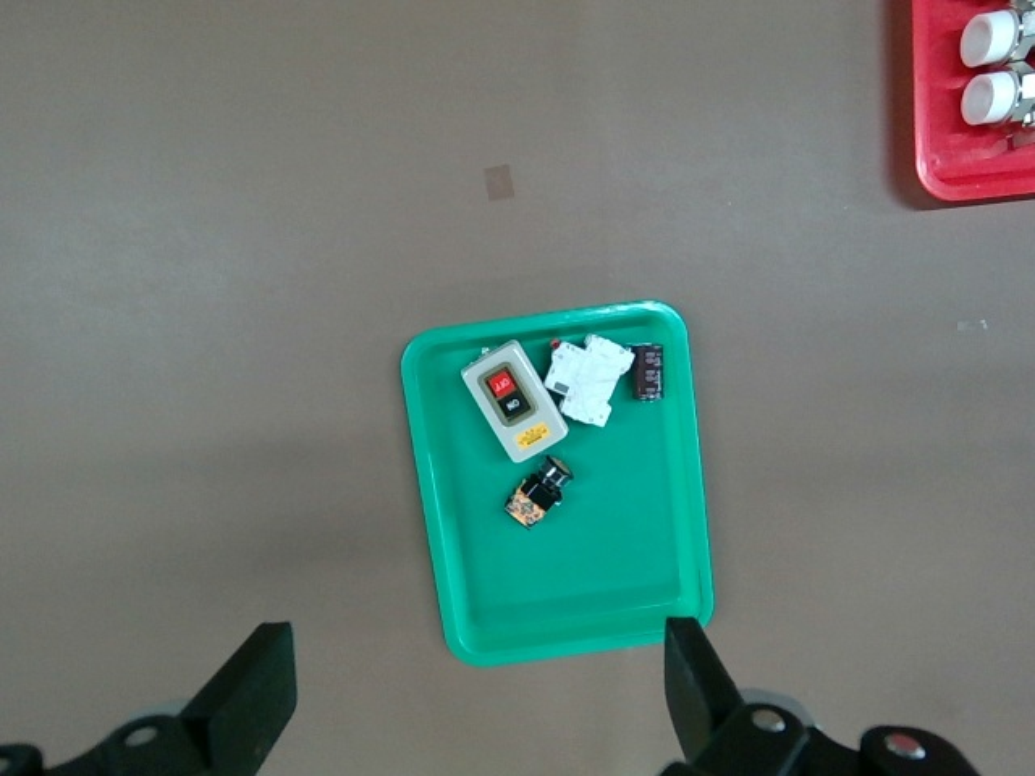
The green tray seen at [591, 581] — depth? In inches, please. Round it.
~25 inches.
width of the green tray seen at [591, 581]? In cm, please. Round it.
~27 centimetres.
